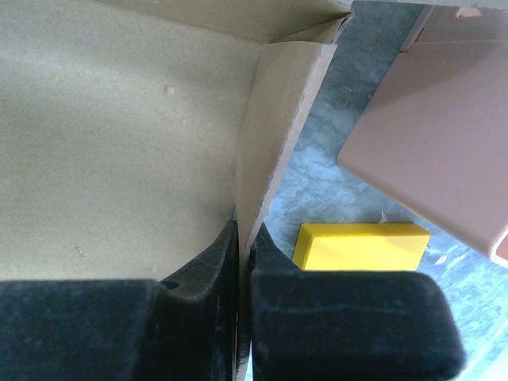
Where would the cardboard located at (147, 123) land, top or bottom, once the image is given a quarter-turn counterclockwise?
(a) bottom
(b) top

(a)

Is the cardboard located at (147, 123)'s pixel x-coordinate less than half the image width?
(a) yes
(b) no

(a)

